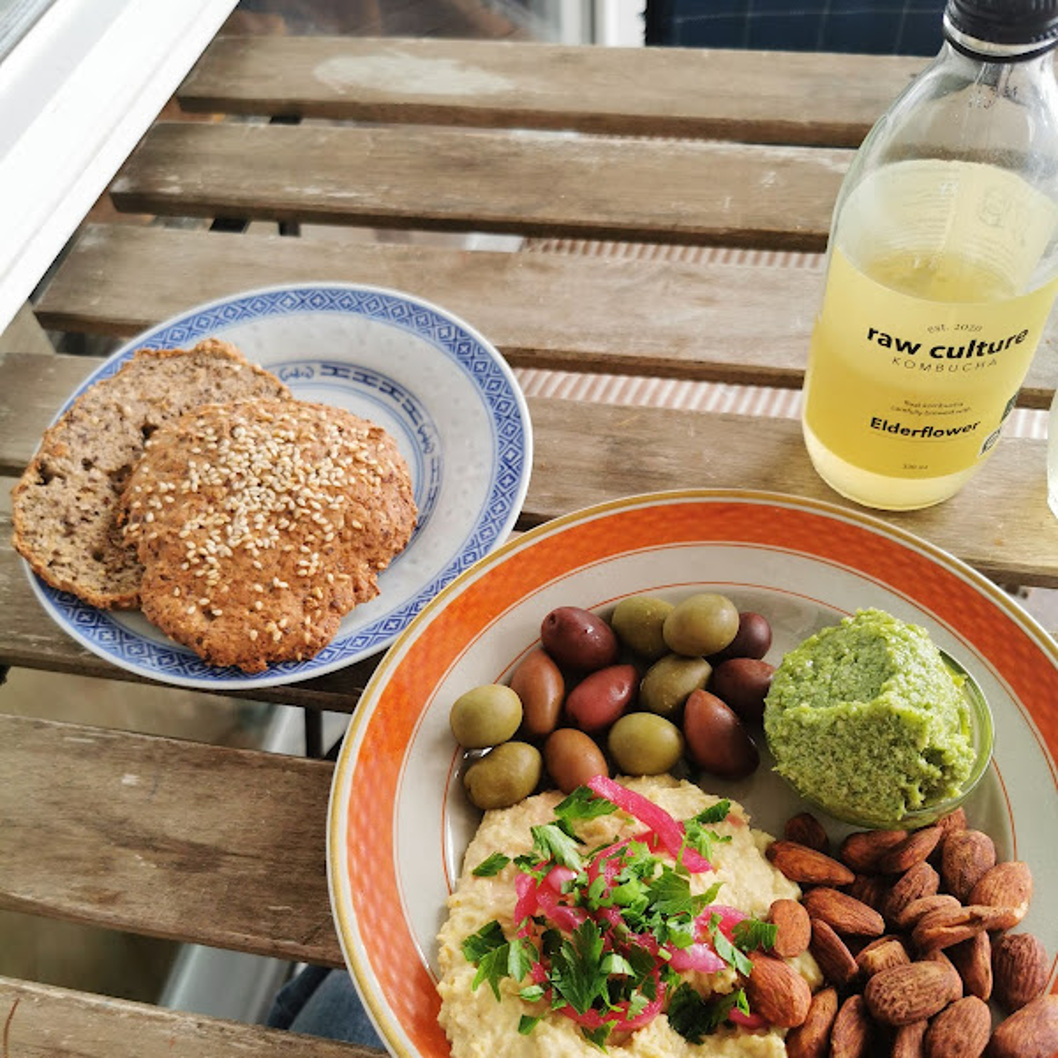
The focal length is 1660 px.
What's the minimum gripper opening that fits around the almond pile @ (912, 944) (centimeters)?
8.8 centimeters

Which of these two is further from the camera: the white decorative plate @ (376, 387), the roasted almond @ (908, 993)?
the white decorative plate

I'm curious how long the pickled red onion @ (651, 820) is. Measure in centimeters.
4.1 centimeters

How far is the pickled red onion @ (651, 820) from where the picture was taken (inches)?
17.8 inches

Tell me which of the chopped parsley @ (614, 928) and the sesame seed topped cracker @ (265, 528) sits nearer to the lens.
the chopped parsley

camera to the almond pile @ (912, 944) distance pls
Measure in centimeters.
44.1 centimeters

